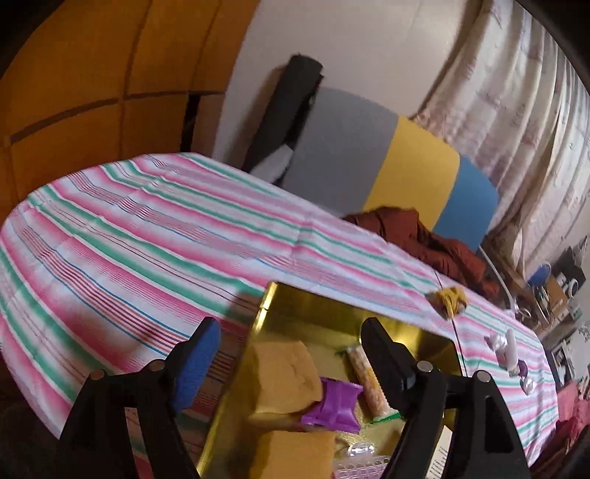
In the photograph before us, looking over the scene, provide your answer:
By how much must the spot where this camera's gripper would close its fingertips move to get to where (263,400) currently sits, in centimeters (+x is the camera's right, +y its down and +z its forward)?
(-2.1, 7.9, 2.3)

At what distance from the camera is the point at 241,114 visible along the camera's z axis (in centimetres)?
107.2

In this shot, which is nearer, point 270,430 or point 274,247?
point 270,430

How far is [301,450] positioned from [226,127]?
4.605ft

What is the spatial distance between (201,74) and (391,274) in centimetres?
103.2

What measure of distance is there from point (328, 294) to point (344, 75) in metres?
1.138

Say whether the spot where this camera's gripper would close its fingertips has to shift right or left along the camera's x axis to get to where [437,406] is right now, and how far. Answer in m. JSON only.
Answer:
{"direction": "right", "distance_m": 0.047}

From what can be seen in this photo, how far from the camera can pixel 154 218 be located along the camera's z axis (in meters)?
0.319

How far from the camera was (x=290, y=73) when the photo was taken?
0.800 metres

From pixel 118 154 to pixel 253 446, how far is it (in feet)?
2.556

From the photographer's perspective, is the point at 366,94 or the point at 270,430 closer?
the point at 270,430

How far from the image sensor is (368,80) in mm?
844

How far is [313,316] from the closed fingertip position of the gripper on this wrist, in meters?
0.137

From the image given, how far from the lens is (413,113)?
2.939 ft

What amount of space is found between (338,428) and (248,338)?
11.8 cm

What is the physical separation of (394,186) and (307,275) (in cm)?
78.8

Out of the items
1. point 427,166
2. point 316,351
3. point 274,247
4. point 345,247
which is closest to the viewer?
point 316,351

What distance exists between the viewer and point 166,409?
51mm

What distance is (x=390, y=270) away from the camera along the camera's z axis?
0.406 meters

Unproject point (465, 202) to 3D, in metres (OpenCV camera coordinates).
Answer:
(0.884, -0.279, 0.860)

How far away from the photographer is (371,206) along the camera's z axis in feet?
3.096

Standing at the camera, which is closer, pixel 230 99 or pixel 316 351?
pixel 316 351

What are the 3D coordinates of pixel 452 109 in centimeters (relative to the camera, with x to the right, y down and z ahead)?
(84.8, -77.3, 75.9)

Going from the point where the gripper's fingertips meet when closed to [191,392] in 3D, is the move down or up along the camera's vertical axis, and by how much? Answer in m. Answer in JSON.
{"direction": "down", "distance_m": 0.019}

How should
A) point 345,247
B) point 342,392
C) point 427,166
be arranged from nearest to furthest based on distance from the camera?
point 342,392 → point 345,247 → point 427,166

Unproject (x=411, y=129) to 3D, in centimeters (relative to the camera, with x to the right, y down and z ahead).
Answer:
(54.5, -57.7, 78.9)

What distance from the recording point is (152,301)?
219 millimetres
